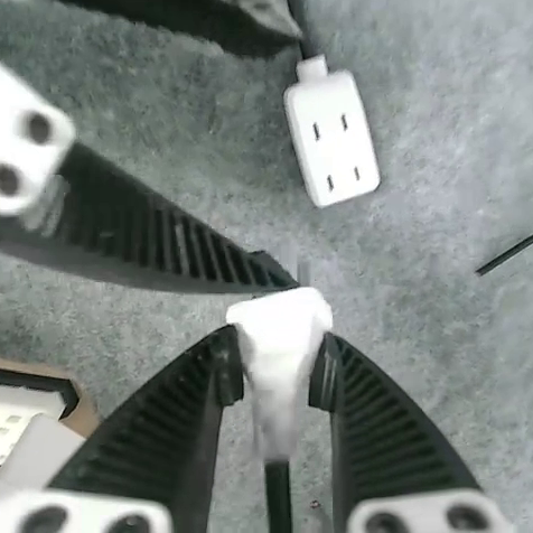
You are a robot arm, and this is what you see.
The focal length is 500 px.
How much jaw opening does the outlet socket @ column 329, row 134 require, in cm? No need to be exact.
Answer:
Probably around 3 centimetres.
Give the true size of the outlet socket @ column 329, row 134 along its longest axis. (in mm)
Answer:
Approximately 58 millimetres.
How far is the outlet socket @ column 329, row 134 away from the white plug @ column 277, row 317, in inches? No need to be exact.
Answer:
That's roughly 4 inches.
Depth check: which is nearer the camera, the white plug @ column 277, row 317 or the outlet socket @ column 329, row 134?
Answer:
The white plug, it seems.
